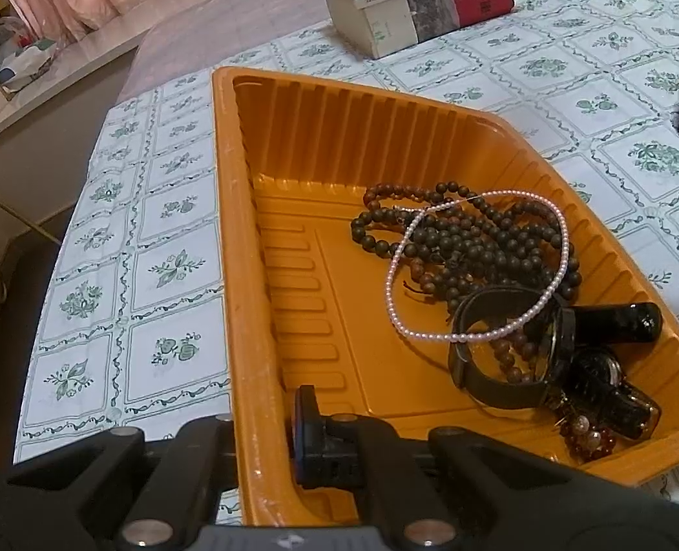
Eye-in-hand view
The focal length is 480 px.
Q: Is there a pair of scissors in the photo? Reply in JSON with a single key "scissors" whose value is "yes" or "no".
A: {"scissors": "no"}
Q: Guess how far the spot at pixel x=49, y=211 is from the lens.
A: 148.8 cm
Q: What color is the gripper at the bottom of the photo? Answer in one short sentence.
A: The gripper is mostly black.
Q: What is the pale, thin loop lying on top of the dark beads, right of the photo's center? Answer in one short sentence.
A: It is a string of small pale pink or white beads, like a pearl necklace.
